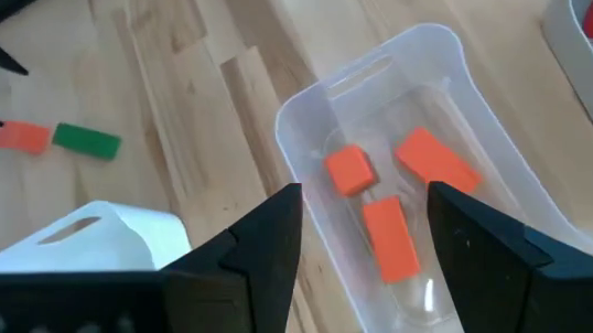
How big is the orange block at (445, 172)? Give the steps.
Actual size: about 6.0 cm
Edge pixels: (406, 140), (470, 192)
Size in pixels = sqrt((470 - 406)^2 + (192 - 140)^2) = 82 px
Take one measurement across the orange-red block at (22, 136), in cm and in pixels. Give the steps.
Actual size: about 3.1 cm
Edge pixels: (21, 150), (25, 122)
Size in pixels = sqrt((25 - 21)^2 + (150 - 122)^2) = 28 px
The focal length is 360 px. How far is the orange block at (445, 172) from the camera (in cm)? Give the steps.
Distance from the camera = focal length * actual size / size in pixels = 360 * 6.0 / 82 = 26.3 cm
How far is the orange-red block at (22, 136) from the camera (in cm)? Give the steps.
Distance from the camera = focal length * actual size / size in pixels = 360 * 3.1 / 28 = 39.9 cm
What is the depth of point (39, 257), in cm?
30.5
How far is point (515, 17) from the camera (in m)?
0.31
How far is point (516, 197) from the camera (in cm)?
28.0
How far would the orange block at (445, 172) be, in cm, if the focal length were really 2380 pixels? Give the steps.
Distance from the camera = focal length * actual size / size in pixels = 2380 * 6.0 / 82 = 174.1 cm
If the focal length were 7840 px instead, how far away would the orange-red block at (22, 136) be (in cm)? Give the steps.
Distance from the camera = focal length * actual size / size in pixels = 7840 * 3.1 / 28 = 868.0 cm
